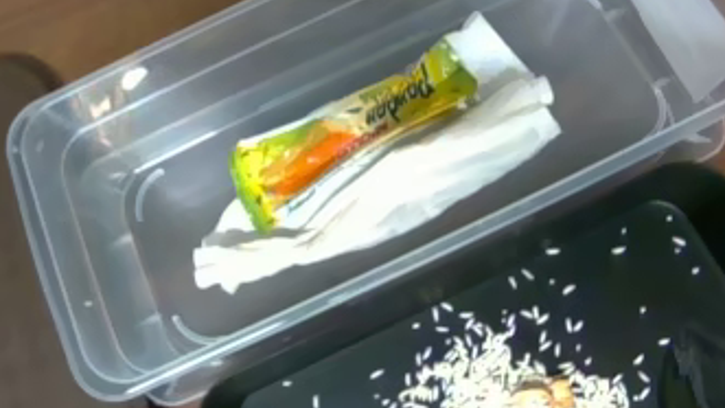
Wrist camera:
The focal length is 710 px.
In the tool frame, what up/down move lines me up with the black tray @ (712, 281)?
Down 14.2 centimeters.
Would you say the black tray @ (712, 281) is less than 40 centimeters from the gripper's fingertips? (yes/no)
Yes.
